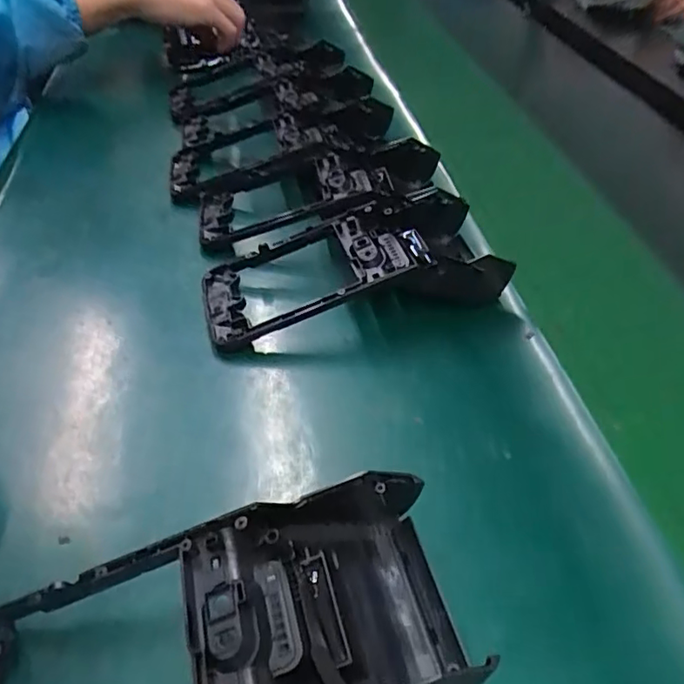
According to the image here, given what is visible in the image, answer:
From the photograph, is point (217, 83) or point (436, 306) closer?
point (436, 306)

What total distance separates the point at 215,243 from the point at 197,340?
0.322 feet

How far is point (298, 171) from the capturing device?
427 mm

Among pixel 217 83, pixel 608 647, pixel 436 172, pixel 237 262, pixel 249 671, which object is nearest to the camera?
pixel 249 671

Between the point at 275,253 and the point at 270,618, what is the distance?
0.230 meters

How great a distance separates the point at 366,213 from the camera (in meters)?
0.362

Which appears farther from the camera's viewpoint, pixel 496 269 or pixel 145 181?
pixel 145 181

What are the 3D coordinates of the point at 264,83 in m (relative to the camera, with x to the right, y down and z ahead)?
(-0.075, -0.249, 0.544)

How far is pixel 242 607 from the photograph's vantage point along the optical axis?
0.191 meters

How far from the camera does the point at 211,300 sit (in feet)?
1.140

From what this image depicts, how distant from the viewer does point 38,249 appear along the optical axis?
0.399 meters

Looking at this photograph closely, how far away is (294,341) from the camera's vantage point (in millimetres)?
330

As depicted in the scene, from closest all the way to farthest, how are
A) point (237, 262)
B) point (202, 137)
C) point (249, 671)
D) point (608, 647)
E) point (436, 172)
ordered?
point (249, 671), point (608, 647), point (237, 262), point (436, 172), point (202, 137)

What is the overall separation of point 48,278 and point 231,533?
24.7cm

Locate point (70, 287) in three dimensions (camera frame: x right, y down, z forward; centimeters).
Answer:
(-17.6, -3.5, 36.8)

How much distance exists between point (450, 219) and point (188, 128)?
27.5cm

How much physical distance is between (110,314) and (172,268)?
55mm

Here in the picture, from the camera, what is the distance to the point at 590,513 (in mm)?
258

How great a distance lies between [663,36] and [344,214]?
94.7 centimetres

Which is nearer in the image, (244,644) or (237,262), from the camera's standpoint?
(244,644)

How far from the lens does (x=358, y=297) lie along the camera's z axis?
0.326 m

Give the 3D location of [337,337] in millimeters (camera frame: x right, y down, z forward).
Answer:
(-3, -3, 332)

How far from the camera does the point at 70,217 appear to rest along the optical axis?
0.439m
